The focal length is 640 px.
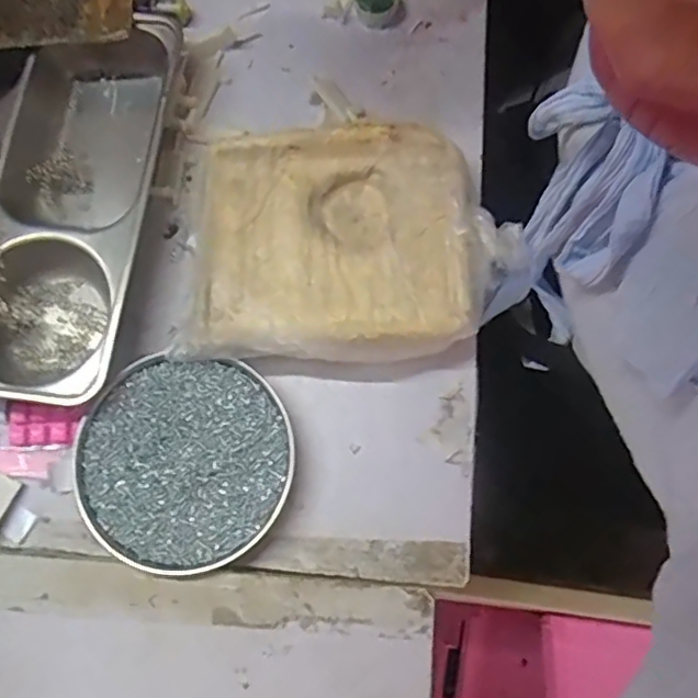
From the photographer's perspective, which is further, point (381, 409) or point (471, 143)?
point (471, 143)

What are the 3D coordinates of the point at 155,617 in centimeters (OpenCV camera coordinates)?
(-11.8, 16.4, 39.1)

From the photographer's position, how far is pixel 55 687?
1.265ft

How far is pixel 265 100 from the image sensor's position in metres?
0.490

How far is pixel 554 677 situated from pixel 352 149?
531mm

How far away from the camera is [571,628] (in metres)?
0.640

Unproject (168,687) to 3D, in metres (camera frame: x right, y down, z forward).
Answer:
(-0.108, 0.203, 0.384)

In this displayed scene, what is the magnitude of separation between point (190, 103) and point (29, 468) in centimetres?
28.0

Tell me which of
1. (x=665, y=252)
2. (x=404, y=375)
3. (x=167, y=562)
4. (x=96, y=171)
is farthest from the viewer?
(x=96, y=171)

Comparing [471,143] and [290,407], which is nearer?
[290,407]

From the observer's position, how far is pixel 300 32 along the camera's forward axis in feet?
1.663

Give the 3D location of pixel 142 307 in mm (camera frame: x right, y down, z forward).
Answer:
(-145, -29, 449)

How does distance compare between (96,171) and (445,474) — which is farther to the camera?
(96,171)

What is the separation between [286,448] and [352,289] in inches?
4.38

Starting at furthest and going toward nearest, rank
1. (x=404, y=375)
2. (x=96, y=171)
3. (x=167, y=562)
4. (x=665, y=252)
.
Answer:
(x=96, y=171) > (x=404, y=375) > (x=167, y=562) > (x=665, y=252)

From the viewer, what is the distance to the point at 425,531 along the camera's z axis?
16.04 inches

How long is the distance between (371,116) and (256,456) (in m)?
0.264

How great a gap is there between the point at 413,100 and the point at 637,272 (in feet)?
0.831

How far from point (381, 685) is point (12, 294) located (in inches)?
13.63

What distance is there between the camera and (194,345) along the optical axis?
16.08 inches

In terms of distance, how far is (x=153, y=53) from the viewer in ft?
1.595

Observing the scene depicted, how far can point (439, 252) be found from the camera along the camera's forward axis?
42.2 centimetres

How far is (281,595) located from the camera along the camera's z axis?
1.279 feet
